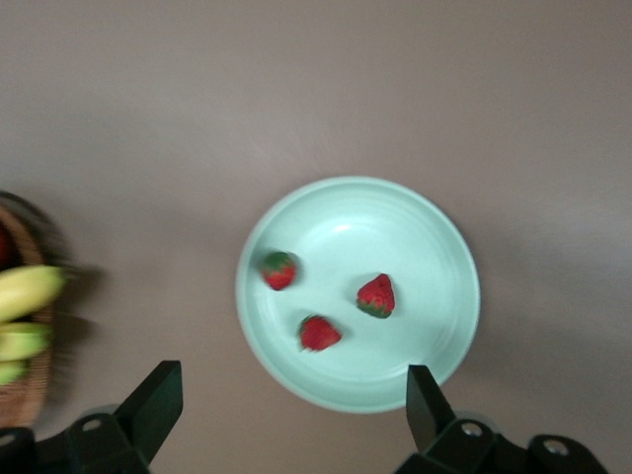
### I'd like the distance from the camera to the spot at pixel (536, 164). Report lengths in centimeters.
30

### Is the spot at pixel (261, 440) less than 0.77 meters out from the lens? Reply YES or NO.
YES.

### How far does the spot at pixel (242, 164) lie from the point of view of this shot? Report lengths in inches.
14

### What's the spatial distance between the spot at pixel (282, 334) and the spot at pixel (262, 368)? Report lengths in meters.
0.05

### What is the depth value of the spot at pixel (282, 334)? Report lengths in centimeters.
35

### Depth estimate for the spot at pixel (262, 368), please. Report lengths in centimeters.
37

